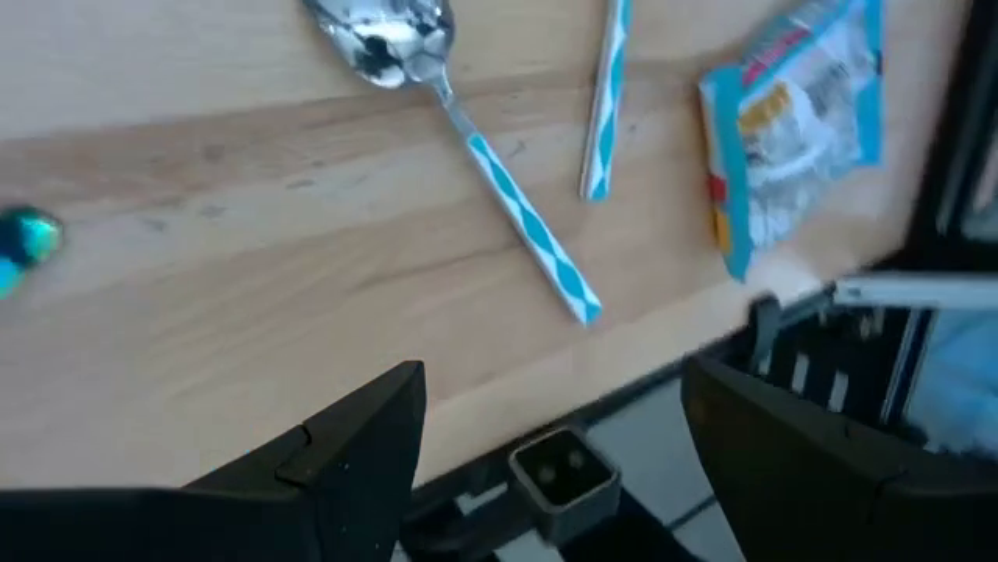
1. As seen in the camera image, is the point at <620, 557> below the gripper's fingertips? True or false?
true
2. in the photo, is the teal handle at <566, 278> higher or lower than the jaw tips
higher
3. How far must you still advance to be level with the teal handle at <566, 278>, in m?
~0.134 m
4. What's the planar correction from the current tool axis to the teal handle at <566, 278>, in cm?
2.0 cm right; 2.5 cm down
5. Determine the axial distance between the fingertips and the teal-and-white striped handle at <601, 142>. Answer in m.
~0.143 m
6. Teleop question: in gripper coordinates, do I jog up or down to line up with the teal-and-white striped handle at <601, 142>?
up
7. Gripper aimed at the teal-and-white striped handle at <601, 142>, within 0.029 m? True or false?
false
